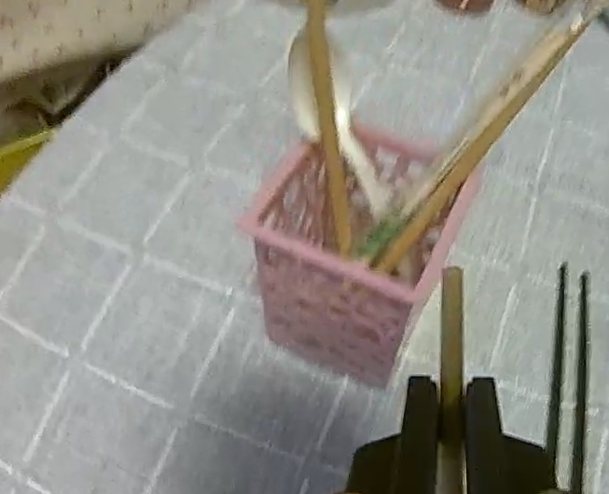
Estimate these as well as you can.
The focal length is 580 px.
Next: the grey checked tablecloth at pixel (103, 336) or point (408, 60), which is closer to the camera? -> grey checked tablecloth at pixel (103, 336)
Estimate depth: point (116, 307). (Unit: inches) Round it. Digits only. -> 12
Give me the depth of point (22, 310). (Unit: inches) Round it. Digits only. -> 12
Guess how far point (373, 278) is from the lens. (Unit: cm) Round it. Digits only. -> 20
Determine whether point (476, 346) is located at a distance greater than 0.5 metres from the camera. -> No
